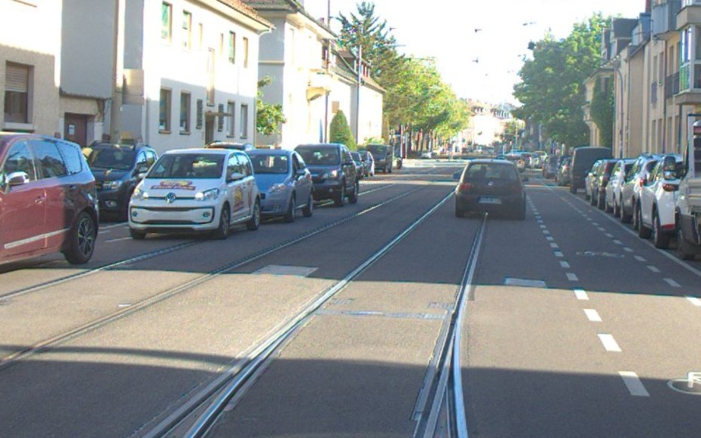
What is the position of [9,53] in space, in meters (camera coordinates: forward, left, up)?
(28.92, 8.02, 3.71)

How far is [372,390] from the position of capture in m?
8.07

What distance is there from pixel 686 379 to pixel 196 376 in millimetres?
3455

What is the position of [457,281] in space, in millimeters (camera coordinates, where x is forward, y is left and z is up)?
(15031, -1305, -727)

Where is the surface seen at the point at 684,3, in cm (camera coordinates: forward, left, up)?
(4145, -1148, 703)

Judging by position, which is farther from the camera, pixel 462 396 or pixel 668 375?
pixel 668 375

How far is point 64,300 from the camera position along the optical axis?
1205 centimetres

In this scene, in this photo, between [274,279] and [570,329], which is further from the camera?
[274,279]

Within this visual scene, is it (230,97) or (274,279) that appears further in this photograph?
(230,97)

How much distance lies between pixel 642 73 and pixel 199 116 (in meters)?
26.8

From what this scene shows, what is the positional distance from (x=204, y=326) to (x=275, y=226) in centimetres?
1339

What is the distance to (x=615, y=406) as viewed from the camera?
25.4 ft

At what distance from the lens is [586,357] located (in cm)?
963

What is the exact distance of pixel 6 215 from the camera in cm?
1356

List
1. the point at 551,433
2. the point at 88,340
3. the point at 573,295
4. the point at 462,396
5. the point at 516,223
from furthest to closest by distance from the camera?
the point at 516,223 > the point at 573,295 > the point at 88,340 > the point at 462,396 > the point at 551,433

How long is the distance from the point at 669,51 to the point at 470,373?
141ft

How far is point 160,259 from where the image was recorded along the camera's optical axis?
16921mm

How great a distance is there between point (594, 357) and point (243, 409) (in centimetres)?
331

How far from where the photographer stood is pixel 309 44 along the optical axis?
71.8 meters

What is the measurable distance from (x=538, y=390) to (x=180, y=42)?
37414 mm

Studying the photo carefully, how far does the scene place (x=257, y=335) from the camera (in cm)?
1025

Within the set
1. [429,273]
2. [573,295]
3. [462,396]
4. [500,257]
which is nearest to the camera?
[462,396]

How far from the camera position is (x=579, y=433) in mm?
6919
